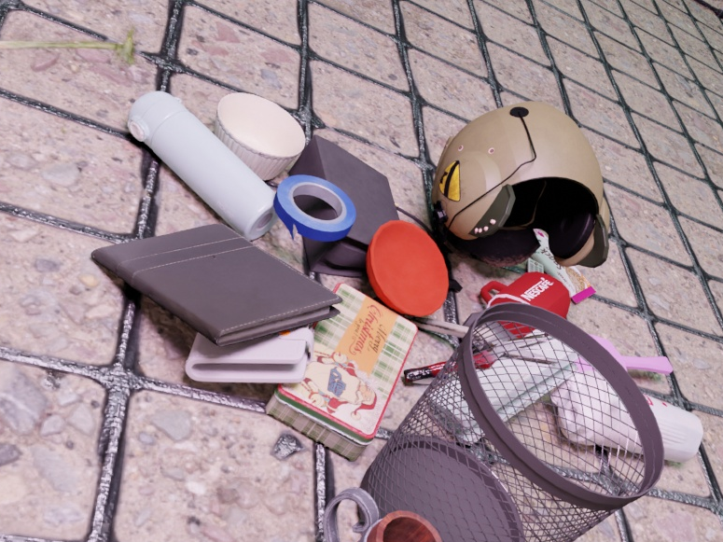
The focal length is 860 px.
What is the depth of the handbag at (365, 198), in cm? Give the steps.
Edges: (327, 139), (327, 275)
Actual size across the line of sight ≈ 17.9 cm
Size in the image = 275 - 139 = 136 px
Distance from the camera = focal length * actual size / size in the image = 860 * 17.9 / 136 = 113.2 cm
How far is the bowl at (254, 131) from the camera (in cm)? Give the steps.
Edges: (223, 96), (294, 163)
Actual size across the line of sight ≈ 12.5 cm
Size in the image = sqrt((294 - 223)^2 + (163 - 96)^2) = 98 px
Distance from the camera = focal length * actual size / size in the image = 860 * 12.5 / 98 = 109.7 cm
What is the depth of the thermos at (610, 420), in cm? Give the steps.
Edges: (552, 393), (695, 455)
Actual size across the line of sight ≈ 20.6 cm
Size in the image = sqrt((695 - 552)^2 + (455 - 393)^2) = 156 px
Distance from the camera = focal length * actual size / size in the image = 860 * 20.6 / 156 = 113.6 cm
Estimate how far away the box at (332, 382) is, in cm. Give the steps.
Edges: (385, 306), (310, 438)
Actual size across the line of sight ≈ 16.7 cm
Size in the image = sqrt((385 - 310)^2 + (438 - 306)^2) = 152 px
Distance from the camera = focal length * actual size / size in the image = 860 * 16.7 / 152 = 94.5 cm
